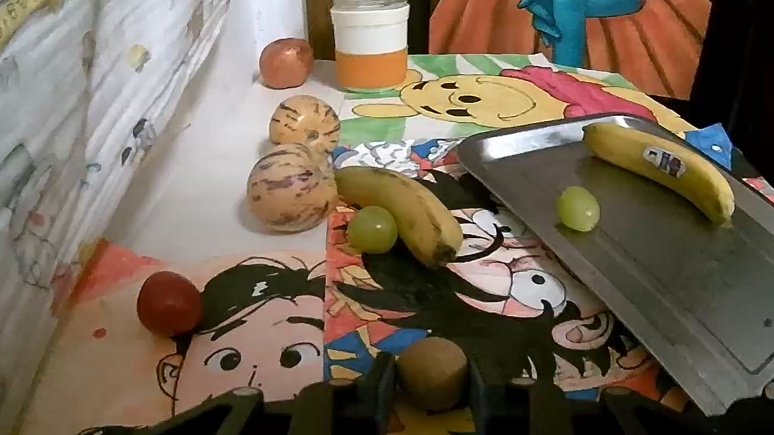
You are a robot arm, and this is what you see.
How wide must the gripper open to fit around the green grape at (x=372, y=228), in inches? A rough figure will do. 1 in.
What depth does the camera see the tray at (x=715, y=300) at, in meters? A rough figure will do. 0.21 m.
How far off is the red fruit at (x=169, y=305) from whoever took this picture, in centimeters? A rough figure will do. 17 cm.
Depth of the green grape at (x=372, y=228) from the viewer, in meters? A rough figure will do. 0.22 m.
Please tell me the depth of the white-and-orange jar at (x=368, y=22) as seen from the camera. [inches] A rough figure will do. 15 in.
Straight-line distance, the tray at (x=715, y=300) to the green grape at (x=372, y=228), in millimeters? 194 mm.
